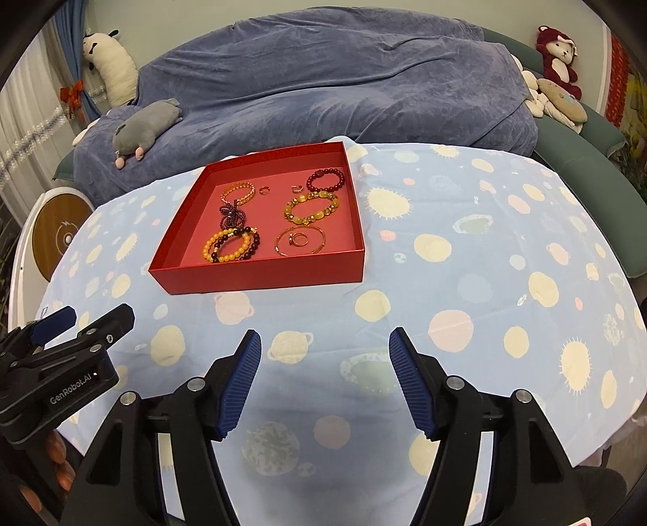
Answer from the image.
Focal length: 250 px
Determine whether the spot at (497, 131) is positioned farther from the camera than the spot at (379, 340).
Yep
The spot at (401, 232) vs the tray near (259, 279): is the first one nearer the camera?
Nope
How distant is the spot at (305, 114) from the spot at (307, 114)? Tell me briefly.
I get 1.0 cm.
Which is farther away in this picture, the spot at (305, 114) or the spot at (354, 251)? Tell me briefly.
the spot at (305, 114)
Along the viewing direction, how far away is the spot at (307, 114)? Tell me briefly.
I'd estimate 76.1 cm.
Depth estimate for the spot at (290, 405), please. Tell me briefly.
Maybe 19.2 cm.
